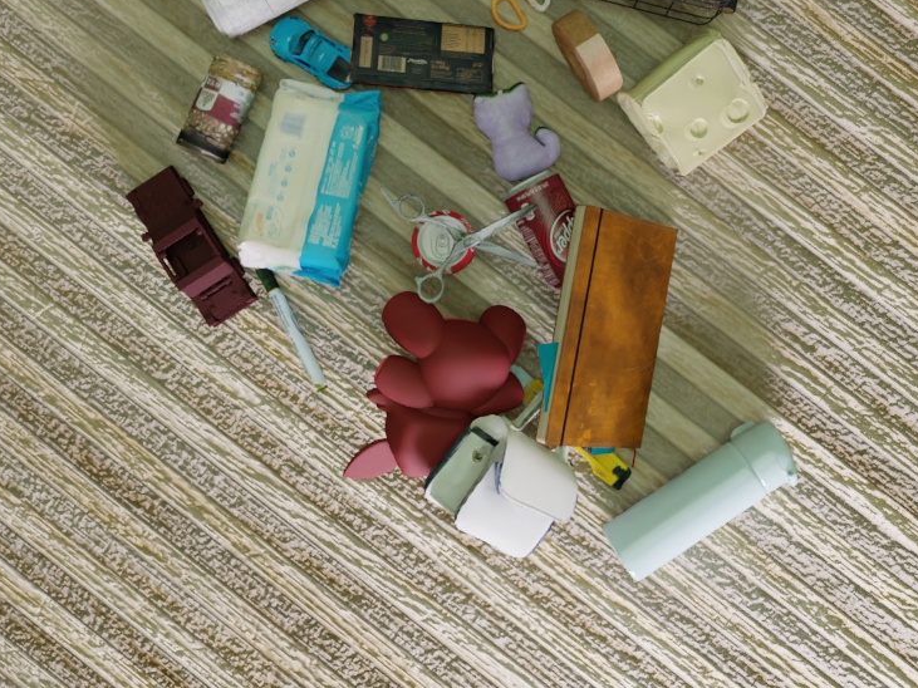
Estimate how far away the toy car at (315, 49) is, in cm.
121.8
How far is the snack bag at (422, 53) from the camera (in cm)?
121.1
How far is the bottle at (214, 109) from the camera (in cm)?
120.6
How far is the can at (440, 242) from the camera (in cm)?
117.0
